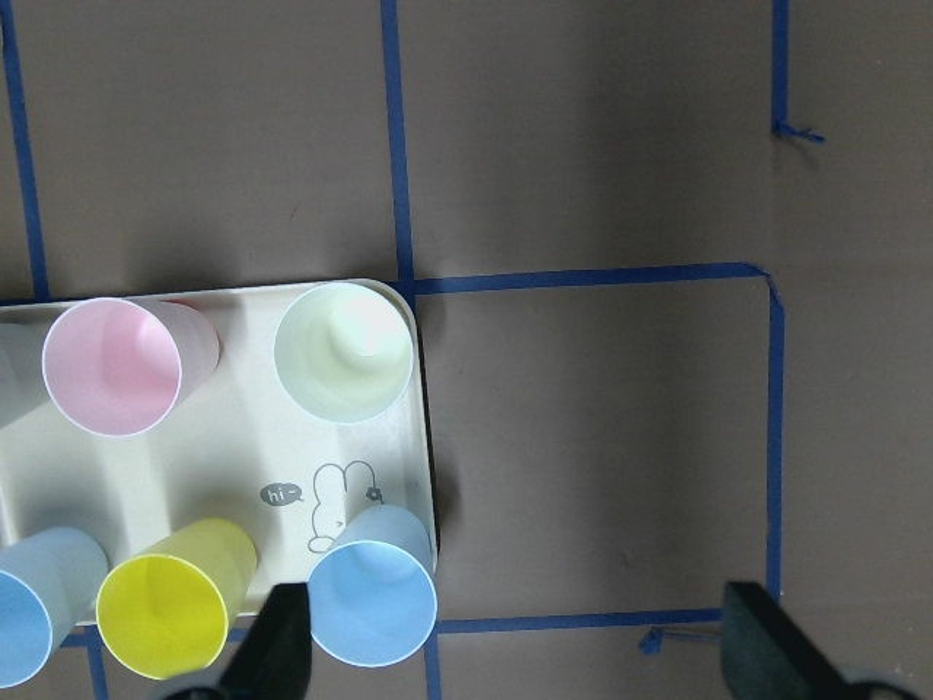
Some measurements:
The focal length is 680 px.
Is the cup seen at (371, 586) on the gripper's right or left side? left
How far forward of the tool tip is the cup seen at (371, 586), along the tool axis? 10.9 inches
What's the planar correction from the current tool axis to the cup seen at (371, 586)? left 3.2 inches and down 5.2 inches
